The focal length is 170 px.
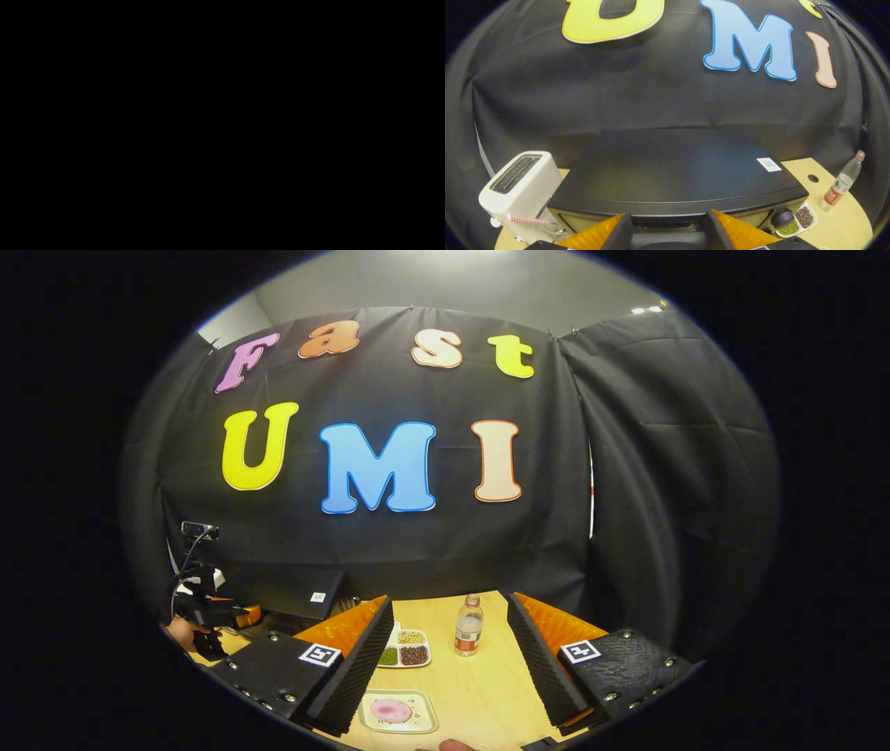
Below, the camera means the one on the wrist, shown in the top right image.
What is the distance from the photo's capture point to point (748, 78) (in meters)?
0.424

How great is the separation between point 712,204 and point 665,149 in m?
0.144

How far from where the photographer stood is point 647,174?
0.669 feet

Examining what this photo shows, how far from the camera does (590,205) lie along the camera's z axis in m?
0.141

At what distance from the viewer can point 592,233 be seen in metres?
0.085

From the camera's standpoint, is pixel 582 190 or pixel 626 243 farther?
pixel 582 190

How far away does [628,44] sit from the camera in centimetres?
37.4

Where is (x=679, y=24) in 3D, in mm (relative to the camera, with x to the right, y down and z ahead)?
(33, -314, 361)

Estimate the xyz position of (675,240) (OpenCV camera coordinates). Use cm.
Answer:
(0.8, 12.2, 11.5)

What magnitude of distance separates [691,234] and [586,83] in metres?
0.451

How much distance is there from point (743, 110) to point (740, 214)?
392 millimetres

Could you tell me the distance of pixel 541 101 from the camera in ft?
1.290

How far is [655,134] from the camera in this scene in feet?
1.129

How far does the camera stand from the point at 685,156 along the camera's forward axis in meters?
0.252

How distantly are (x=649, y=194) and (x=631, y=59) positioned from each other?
372 millimetres

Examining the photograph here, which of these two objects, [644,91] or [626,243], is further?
[644,91]

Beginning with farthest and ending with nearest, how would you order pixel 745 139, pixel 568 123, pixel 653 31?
pixel 568 123 → pixel 653 31 → pixel 745 139

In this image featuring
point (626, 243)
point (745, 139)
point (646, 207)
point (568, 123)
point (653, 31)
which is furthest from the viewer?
point (568, 123)

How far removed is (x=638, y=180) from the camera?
19.2 centimetres

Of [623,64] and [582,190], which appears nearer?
[582,190]

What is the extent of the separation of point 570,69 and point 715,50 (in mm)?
407

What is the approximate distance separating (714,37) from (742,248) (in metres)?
0.490

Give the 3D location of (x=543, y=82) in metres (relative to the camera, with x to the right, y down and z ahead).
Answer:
(-0.377, -0.165, 0.372)
